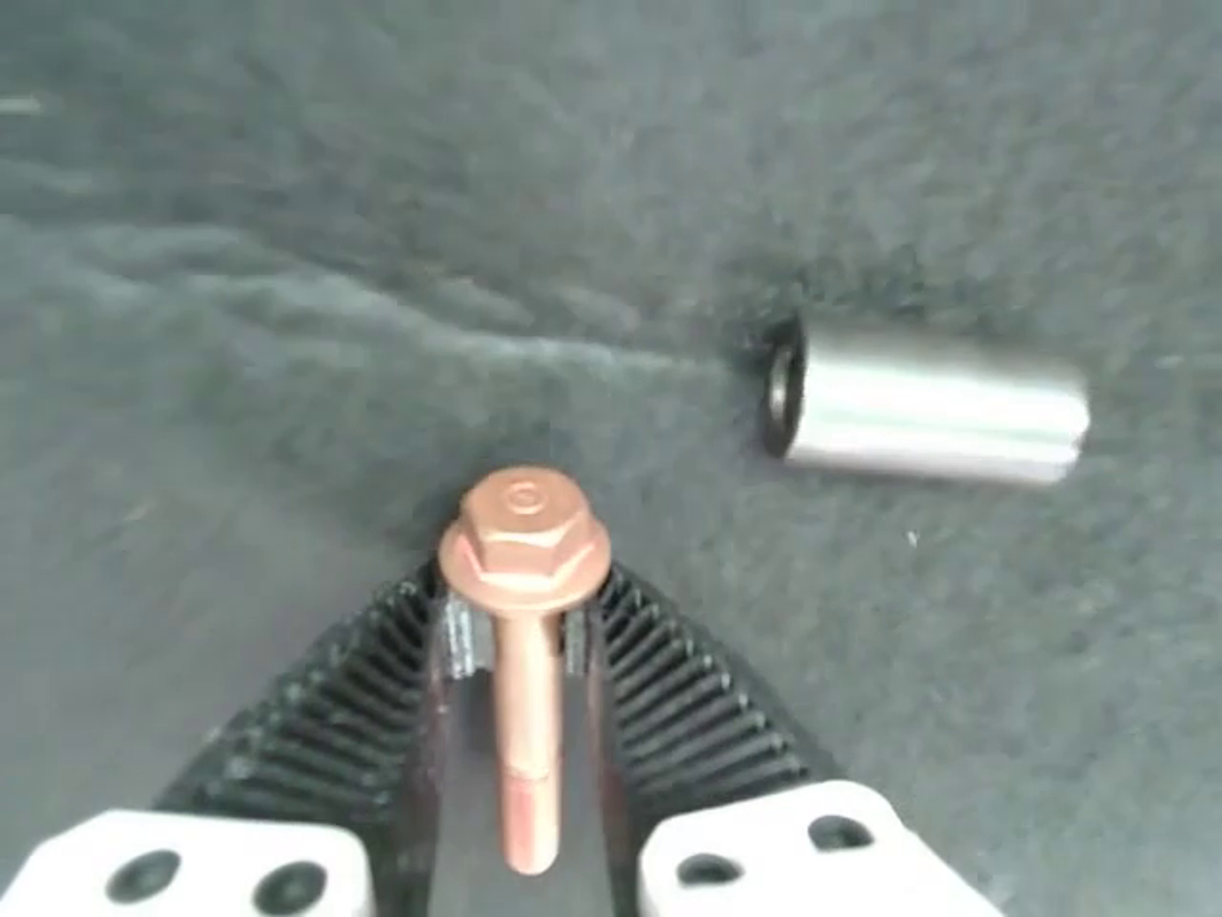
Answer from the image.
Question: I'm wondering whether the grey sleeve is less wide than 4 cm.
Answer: yes

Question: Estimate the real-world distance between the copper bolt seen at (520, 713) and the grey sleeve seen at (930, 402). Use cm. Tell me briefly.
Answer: approx 7.0 cm

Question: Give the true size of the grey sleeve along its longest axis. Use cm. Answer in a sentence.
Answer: It's 3.9 cm long.

